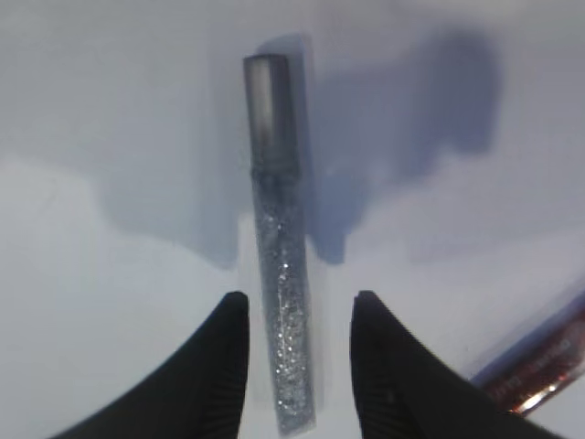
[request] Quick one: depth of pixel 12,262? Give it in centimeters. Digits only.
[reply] 14.3
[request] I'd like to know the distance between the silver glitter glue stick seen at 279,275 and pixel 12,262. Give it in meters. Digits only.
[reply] 0.084
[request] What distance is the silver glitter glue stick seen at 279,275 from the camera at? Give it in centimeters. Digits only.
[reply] 13.9
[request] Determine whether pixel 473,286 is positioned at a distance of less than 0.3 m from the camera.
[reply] Yes.
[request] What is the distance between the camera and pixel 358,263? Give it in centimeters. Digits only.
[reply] 14.6
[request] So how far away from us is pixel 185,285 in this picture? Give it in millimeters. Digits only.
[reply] 148
